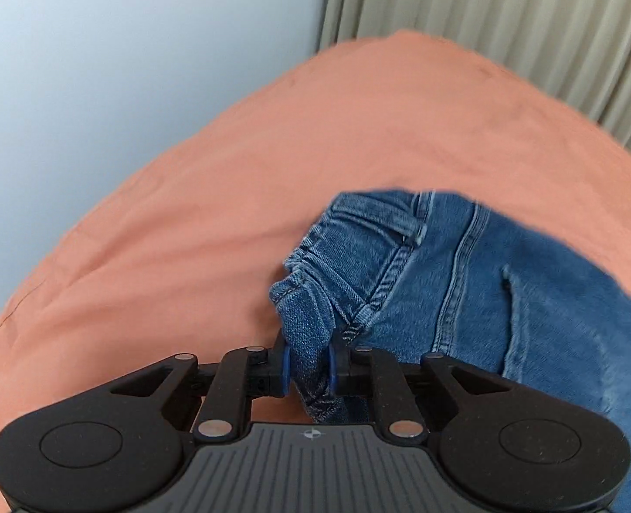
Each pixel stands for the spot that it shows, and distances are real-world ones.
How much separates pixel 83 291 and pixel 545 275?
307 millimetres

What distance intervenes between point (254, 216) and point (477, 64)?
682mm

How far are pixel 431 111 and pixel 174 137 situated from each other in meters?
0.811

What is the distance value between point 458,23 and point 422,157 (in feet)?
3.997

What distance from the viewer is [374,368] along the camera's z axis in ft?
0.303

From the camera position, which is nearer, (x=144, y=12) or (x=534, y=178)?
(x=534, y=178)

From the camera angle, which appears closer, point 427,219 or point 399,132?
point 427,219

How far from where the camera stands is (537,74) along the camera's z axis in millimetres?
995

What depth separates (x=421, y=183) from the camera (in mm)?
267

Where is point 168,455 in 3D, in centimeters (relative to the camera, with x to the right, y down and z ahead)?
(-2.8, 3.8, 5.0)

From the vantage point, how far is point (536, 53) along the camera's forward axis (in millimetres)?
919

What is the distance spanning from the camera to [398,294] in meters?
0.160

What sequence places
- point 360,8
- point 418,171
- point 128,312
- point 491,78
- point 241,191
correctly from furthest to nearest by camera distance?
1. point 360,8
2. point 491,78
3. point 418,171
4. point 241,191
5. point 128,312

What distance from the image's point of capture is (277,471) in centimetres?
5.0

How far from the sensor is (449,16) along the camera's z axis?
1008 mm

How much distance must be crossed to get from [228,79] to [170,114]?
0.800 feet

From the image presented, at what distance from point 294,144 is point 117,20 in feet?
2.237

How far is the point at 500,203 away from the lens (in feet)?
0.912

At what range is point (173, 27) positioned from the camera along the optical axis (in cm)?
65.7

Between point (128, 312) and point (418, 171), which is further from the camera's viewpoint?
point (418, 171)

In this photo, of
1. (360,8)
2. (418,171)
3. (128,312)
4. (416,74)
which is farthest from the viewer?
(360,8)

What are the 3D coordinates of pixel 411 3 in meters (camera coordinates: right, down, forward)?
(0.403, -1.054, 1.013)

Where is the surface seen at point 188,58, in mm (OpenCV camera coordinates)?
(-364, -575, 767)
